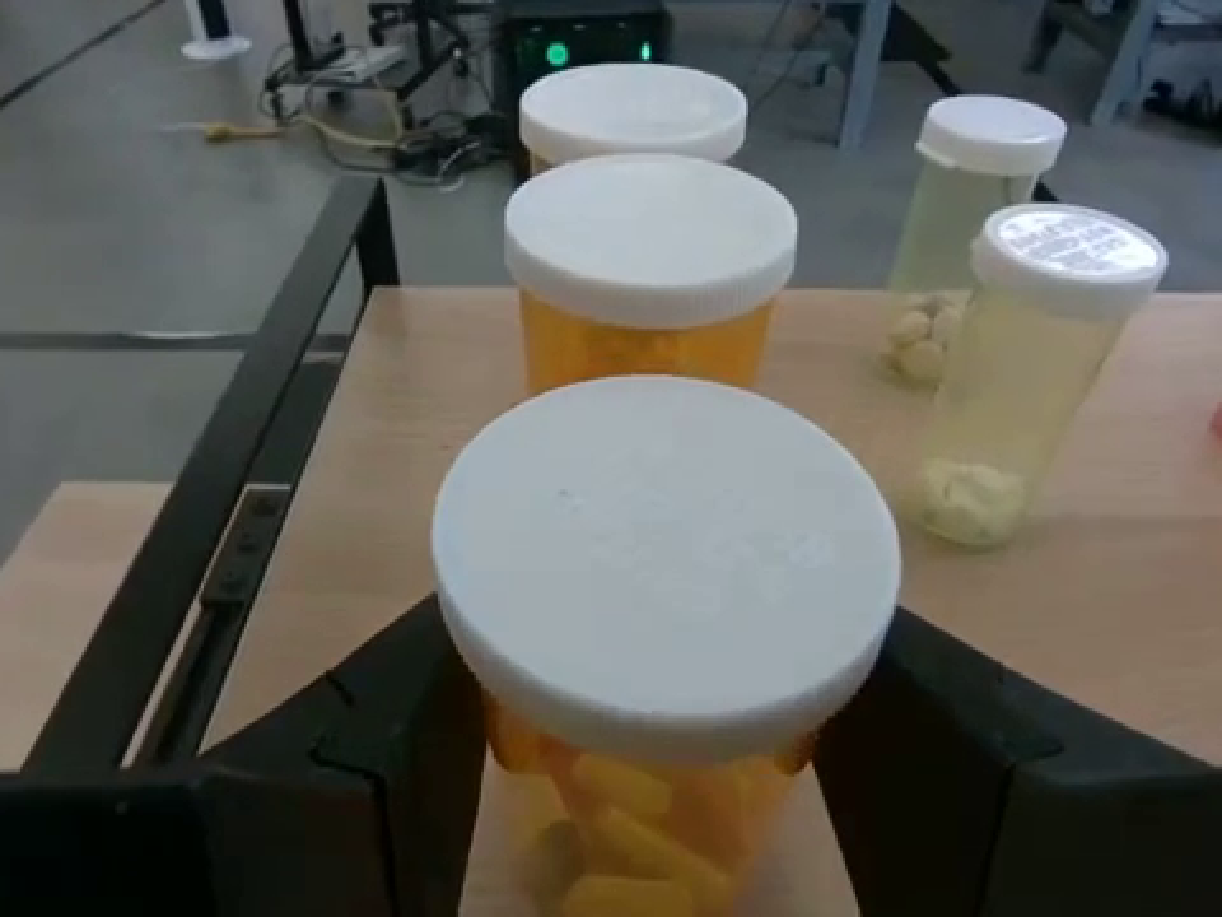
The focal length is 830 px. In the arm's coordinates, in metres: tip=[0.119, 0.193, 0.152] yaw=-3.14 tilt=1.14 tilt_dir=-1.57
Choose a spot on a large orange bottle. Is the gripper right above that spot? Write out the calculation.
Large orange bottle: at (658, 648)
Going straight down, the gripper lands at: (634, 610)
Error right in the picture ≈ -0.001 m
Error up in the picture ≈ -0.025 m
Picture right, in the arm's axes = (cos(yaw), sin(yaw)) = (cos(-3.14), sin(-3.14)) = (-1.000, -0.002)
Picture up, in the arm's axes = (-sin(yaw), cos(yaw)) = (0.002, -1.000)
Move = error right · picture right + error up · picture up = -0.001 · (-1.000, -0.002) + (-0.025) · (0.002, -1.000) = (0.001, 0.025) m
Target = tip + move = (0.119, 0.193) + (0.001, 0.025) = (0.120, 0.218) m
Distance to move = √(0.001² + 0.025²) = 0.025 m
Lined up (within 0.02 m)? 0.025 ≥ 0.02, so no
